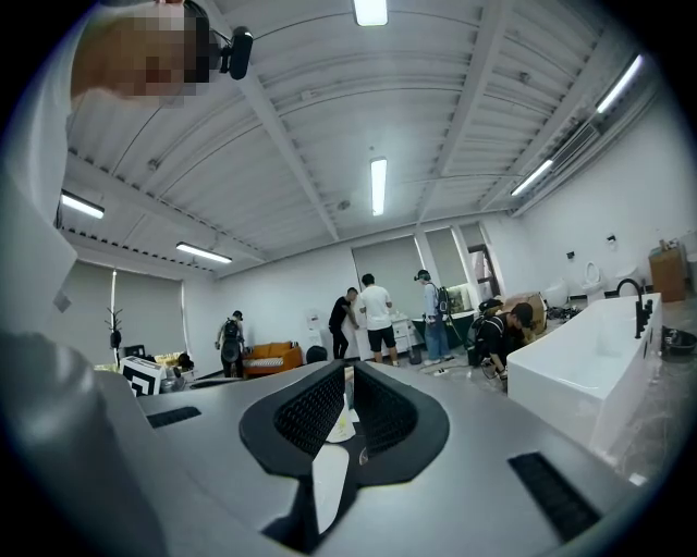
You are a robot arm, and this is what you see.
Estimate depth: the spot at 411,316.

3.39 m.

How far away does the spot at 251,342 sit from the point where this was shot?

3.67 m.

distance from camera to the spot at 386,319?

2.44 m.

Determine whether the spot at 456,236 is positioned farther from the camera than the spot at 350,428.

Yes.

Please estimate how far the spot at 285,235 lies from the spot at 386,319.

2.53 m.

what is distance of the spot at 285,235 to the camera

3.21 m.

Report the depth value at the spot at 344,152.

1.65 m.

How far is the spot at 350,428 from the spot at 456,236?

4.23 m.

